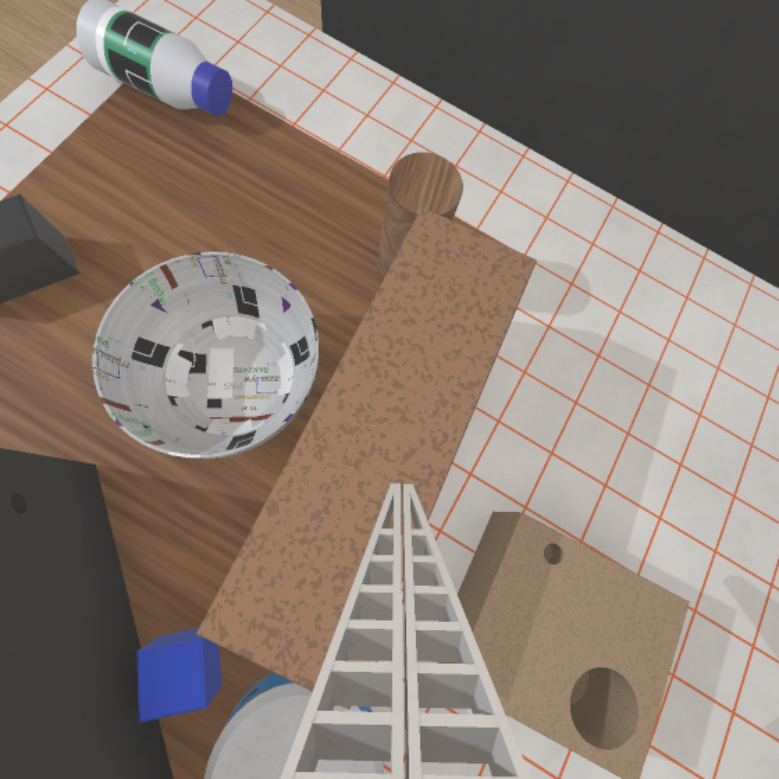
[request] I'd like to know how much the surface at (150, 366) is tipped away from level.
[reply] 58°
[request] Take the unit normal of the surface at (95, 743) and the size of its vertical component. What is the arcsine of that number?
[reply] 0°
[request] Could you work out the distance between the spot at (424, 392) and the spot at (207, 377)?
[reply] 6.4 inches
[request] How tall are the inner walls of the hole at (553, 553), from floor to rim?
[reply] 0.5 inches
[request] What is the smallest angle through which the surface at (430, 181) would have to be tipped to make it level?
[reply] 0°
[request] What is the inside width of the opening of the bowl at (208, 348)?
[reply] 4.3 inches
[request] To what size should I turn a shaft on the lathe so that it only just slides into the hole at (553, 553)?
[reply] 0.4 inches
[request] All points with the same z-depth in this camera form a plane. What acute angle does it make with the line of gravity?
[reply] 74°
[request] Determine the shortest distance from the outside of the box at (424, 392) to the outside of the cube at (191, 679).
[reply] 1.1 inches
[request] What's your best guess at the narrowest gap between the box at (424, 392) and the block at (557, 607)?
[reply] 2.0 inches
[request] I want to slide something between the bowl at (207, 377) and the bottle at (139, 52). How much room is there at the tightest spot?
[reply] 5.7 inches
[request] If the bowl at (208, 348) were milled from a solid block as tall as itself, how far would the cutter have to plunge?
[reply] 2.2 inches
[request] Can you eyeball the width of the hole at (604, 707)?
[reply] 1.4 inches
